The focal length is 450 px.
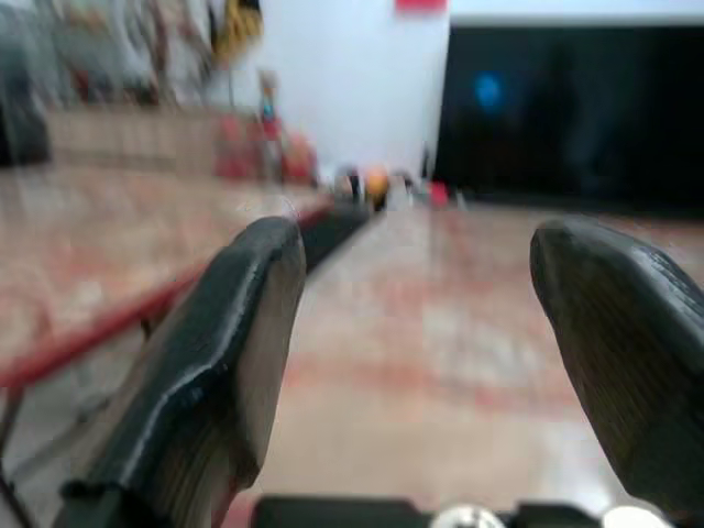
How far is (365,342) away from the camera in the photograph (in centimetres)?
42.8

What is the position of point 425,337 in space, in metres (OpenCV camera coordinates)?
(0.071, 0.079, 0.444)

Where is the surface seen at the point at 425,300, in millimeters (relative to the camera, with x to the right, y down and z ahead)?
(86, 52, 534)

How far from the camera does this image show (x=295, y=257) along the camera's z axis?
0.089m

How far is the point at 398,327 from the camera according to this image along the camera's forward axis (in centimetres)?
46.1

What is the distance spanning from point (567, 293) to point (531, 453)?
0.246 meters

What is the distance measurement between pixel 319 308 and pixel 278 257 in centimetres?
43.1

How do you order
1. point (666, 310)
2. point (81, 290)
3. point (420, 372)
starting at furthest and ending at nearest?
point (81, 290), point (420, 372), point (666, 310)

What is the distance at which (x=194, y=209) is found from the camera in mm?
1052

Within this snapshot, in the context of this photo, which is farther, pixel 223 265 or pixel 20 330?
pixel 20 330

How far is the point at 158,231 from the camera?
2.759ft

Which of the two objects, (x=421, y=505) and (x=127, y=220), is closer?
(x=421, y=505)

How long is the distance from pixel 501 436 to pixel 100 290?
475 millimetres

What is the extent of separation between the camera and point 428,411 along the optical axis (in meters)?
0.327

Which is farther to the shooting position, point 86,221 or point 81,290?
point 86,221

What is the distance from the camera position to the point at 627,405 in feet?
0.223

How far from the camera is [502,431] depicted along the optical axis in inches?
12.08

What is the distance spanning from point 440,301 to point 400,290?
0.055 metres

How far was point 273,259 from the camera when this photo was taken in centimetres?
7.4

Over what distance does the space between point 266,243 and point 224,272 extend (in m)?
0.010

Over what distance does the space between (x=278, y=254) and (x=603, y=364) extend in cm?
5.7

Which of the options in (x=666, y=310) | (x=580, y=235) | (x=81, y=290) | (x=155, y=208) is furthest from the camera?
(x=155, y=208)

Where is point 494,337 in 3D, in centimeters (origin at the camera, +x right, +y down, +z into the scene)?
(14.1, 7.9, 44.6)
